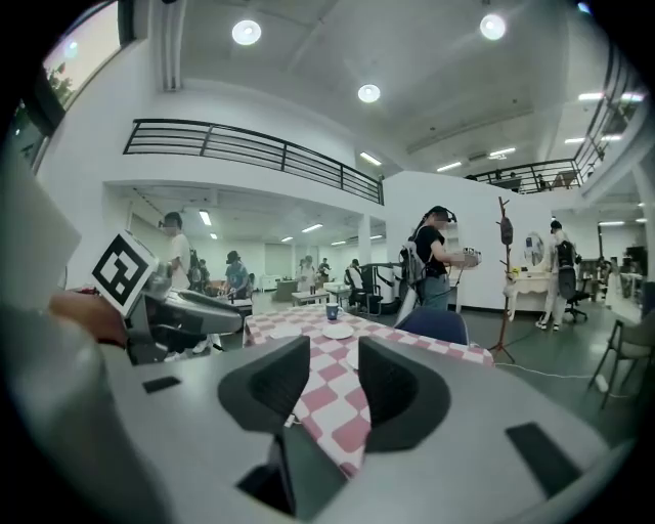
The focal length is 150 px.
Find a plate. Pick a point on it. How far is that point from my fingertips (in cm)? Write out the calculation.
Where the fingertips would meet: pixel (323, 334), depth ≈ 10.7 cm
Plate: pixel (336, 332), depth ≈ 71.1 cm
Forward = object depth - fingertip depth = 71.1 - 10.7 = 60.4 cm
Right of the fingertips ≈ 2.0 cm
Down from the fingertips ≈ 29.0 cm
Total distance = sqrt(forward^2 + right^2 + down^2) = sqrt(60.4^2 + 2.0^2 + 29.0^2) = 67.0 cm
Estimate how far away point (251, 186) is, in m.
2.31
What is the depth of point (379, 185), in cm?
455.0
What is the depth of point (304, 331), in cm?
73.6
